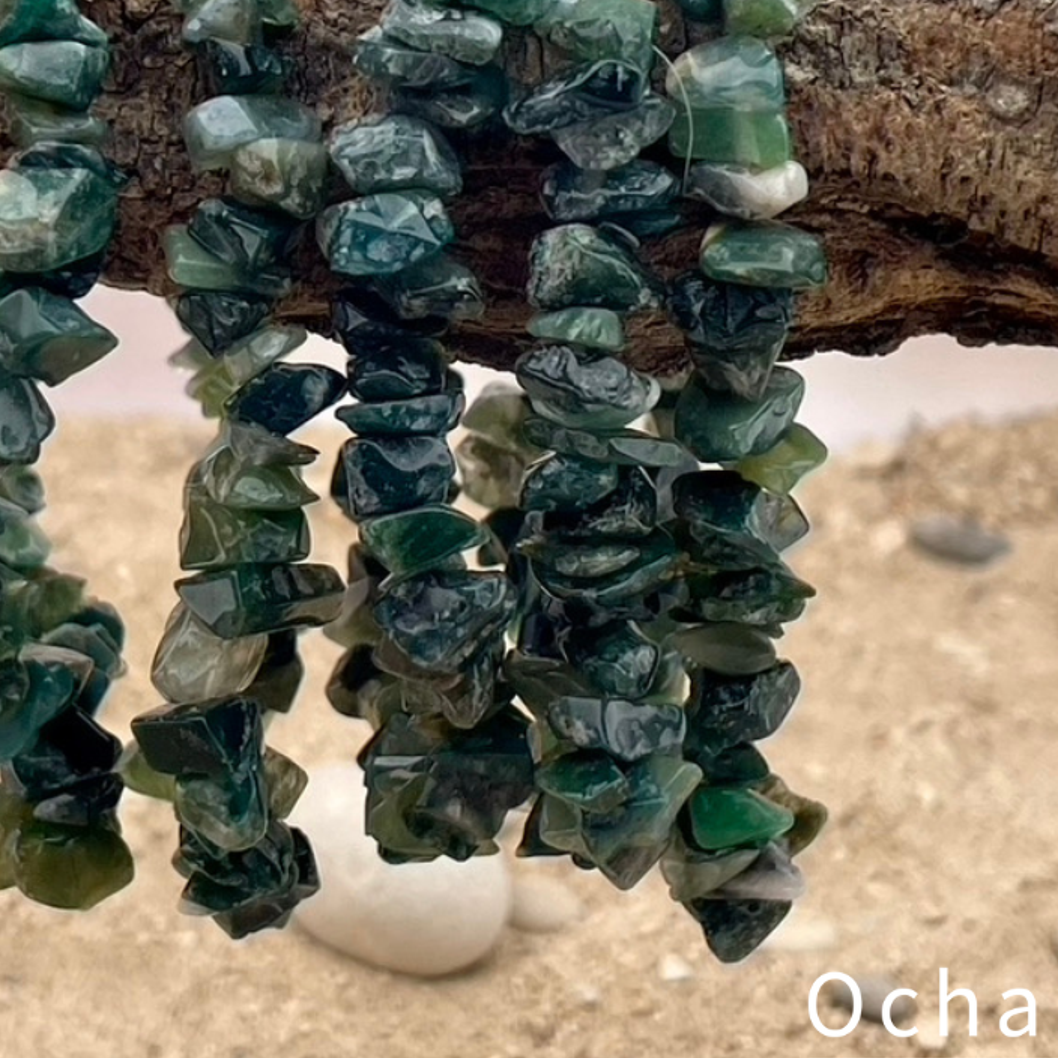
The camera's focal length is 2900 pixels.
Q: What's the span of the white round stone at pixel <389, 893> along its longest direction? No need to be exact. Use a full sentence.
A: Tip to tip, the white round stone at pixel <389, 893> measures about 20mm.
